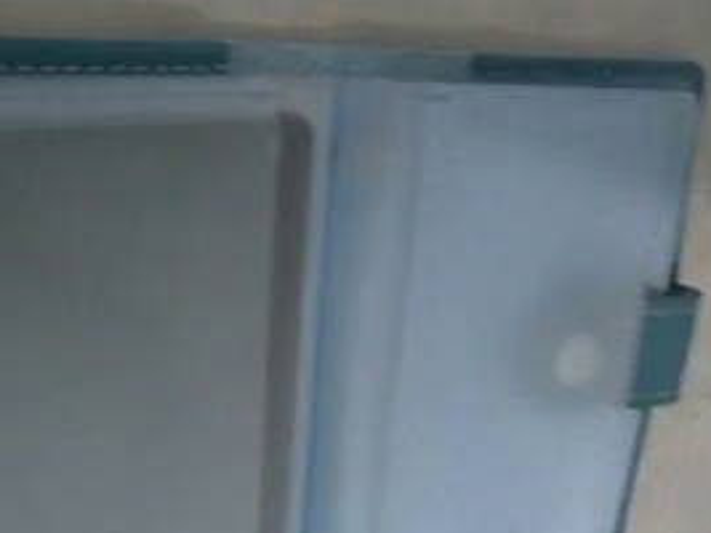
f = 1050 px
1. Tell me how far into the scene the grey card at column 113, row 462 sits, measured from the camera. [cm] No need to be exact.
13 cm
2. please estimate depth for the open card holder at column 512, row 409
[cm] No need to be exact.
18 cm
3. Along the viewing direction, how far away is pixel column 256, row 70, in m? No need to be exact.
0.14 m
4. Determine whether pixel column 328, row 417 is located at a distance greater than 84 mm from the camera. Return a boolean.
True
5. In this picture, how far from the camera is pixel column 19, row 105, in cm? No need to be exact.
11 cm
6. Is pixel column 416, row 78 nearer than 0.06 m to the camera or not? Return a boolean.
False
